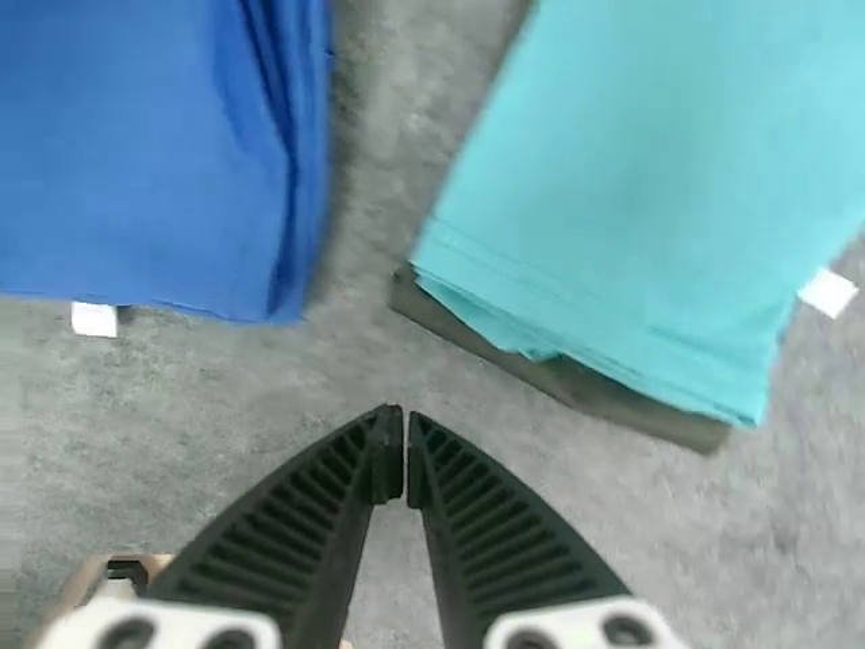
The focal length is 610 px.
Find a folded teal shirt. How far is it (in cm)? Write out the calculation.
Pixel: (649, 203)
Edges: (493, 90), (831, 260)
Size in the image = sqrt((831 - 493)^2 + (260 - 90)^2) = 378 px
True size: about 13.6 cm
Distance = focal length * true size / size in the image = 610 * 13.6 / 378 = 21.9 cm
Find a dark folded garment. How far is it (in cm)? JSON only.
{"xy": [649, 423], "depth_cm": 25.5}
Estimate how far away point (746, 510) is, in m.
0.31
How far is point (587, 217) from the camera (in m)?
0.22
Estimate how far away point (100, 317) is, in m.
0.24
